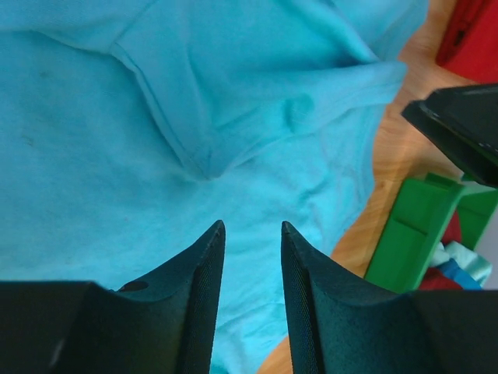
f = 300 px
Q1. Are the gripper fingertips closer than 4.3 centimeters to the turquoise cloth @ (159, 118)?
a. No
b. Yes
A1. a. No

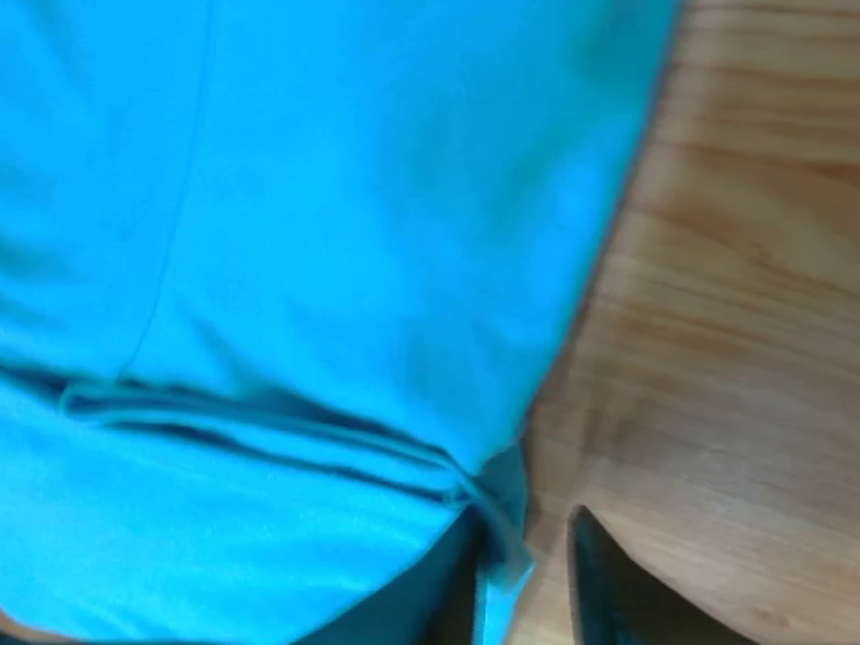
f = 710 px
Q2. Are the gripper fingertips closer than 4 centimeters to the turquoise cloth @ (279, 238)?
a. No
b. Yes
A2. a. No

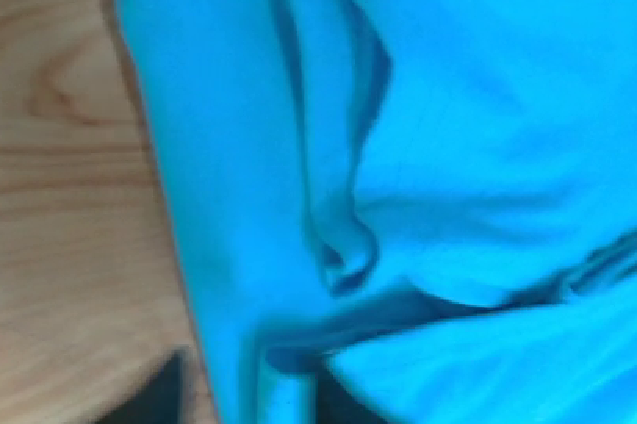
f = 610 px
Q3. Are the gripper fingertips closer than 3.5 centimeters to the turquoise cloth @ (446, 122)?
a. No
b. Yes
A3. a. No

